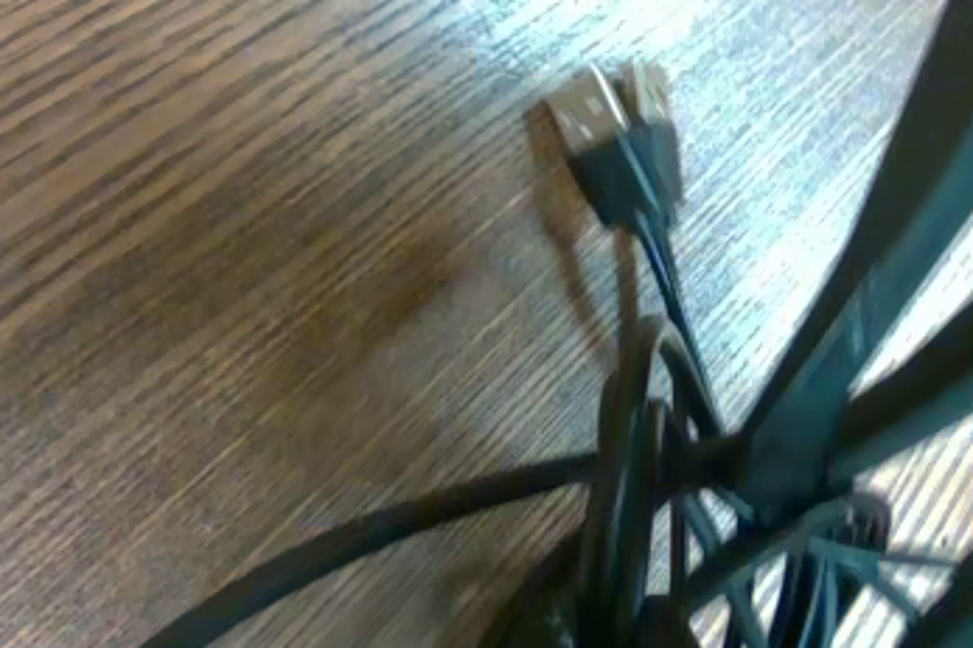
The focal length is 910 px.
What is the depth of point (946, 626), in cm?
9.2
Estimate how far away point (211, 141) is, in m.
0.14
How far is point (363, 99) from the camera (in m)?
0.15
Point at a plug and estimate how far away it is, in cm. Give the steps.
Position in the image: (615, 119)
Opposite edges: (601, 72), (635, 231)
Size in pixels = sqrt((635 - 601)^2 + (231 - 72)^2) = 163 px
Real size ≈ 3.2 cm
Depth = focal length * real size / size in pixels = 910 * 3.2 / 163 = 17.9 cm
